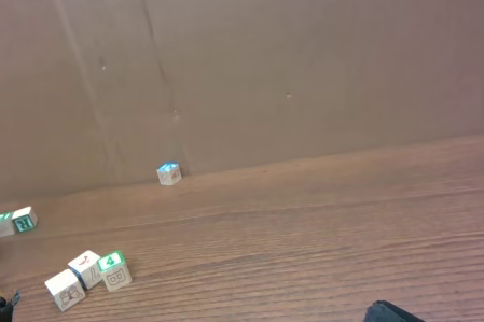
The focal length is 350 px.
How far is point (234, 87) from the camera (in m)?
0.57
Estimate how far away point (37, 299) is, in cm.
42.1
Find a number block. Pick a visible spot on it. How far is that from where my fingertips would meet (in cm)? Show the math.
Where the fingertips would meet: at (196, 317), depth ~ 9.5 cm
Number block: at (112, 267), depth ~ 39.5 cm
Forward = object depth - fingertip depth = 39.5 - 9.5 = 30.0 cm
Right of the fingertips ~ -9.6 cm
Down from the fingertips ~ 5.4 cm
Distance = sqrt(forward**2 + right**2 + down**2) = sqrt(30.0**2 + (-9.6)**2 + 5.4**2) = 32.0 cm
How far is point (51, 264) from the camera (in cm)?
48.7
